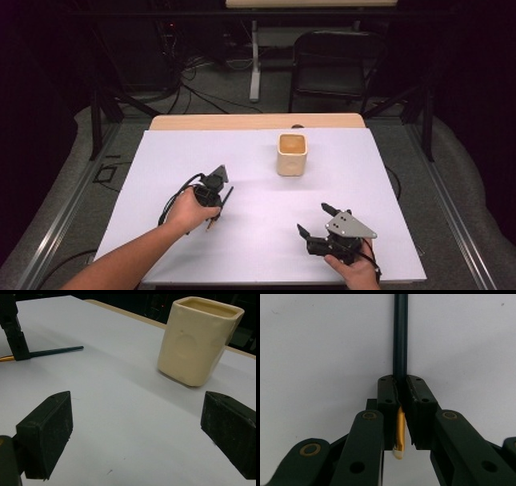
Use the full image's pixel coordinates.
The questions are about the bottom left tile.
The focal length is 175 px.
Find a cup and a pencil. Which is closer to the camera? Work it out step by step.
Cup: at (196, 339), depth ≈ 22.5 cm
Pencil: at (57, 350), depth ≈ 31.0 cm
Depths: 22.5 < 31.0
Closer to the camera: cup
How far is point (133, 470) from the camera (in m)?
0.164
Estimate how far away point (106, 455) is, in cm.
17.4
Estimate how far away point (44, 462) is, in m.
0.066
